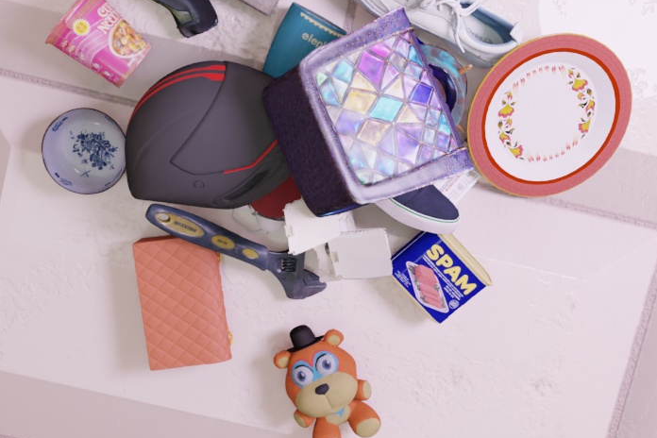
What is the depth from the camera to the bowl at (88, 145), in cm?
114.8
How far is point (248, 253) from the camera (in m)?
1.13
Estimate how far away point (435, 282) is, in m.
1.14
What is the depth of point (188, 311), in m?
1.13
